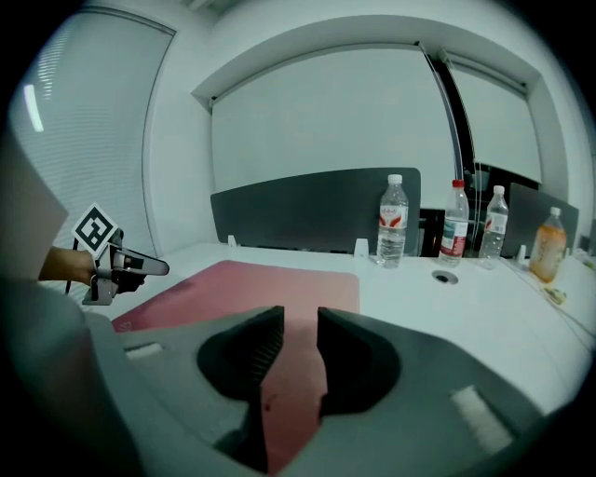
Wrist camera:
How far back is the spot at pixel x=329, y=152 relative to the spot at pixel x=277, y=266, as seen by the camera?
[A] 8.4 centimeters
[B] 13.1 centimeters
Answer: B
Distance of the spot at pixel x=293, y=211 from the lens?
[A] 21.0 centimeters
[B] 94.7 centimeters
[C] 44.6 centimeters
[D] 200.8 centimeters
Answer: C
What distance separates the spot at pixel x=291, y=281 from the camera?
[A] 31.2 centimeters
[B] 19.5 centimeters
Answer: A
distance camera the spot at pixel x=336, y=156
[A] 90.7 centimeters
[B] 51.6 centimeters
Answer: B
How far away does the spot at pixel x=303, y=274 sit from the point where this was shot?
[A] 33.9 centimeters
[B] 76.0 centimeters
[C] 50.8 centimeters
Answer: A
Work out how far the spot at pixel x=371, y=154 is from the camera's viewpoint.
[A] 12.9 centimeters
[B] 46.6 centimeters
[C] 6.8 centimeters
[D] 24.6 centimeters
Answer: B
